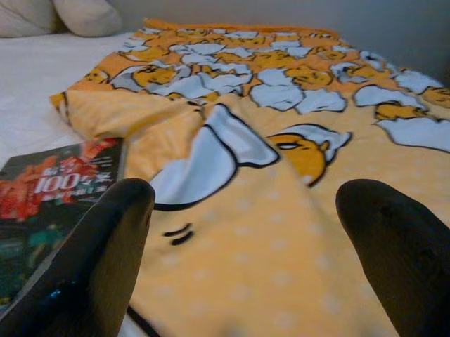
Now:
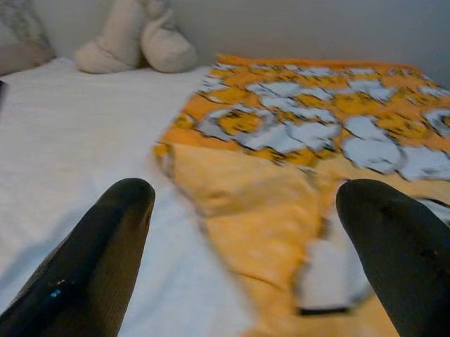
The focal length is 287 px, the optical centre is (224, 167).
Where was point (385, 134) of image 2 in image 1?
[292, 82]
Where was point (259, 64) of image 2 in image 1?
[187, 29]
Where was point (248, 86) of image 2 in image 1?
[171, 47]
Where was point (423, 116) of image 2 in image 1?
[329, 67]
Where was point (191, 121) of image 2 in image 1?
[104, 76]
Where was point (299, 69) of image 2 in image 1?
[225, 33]
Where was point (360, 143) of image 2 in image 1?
[267, 89]
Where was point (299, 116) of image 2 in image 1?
[215, 70]
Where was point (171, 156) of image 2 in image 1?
[65, 103]
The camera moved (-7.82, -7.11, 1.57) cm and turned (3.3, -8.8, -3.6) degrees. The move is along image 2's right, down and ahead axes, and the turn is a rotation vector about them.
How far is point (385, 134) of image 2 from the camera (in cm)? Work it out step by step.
Match in image 1: (292, 82)
Lens distortion: small
Corrected for the turn = (292, 82) rotated by (-3.3, 8.8, 3.6) degrees = (344, 102)
Parallax in x = 344 − 385 = -41 px
Pixels from centre = 344 − 224 = 120 px
Depth = (focal length × move right − pixels from centre × move ahead) / parallax = (287 × (-7.82) − 120 × 1.57) / (-41) = (-2244.34 − 188.4) / (-41) = -2432.74 / (-41) = 59.3 cm
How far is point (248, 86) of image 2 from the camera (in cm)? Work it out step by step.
Match in image 1: (171, 47)
Lens distortion: small
Corrected for the turn = (171, 47) rotated by (-3.3, 8.8, 3.6) degrees = (223, 66)
Parallax in x = 223 − 248 = -25 px
Pixels from centre = 223 − 224 = -1 px
Depth = (focal length × move right − pixels from centre × move ahead) / parallax = (287 × (-7.82) − (-1) × 1.57) / (-25) = (-2244.34 − (-1.57)) / (-25) = -2242.77 / (-25) = 89.7 cm
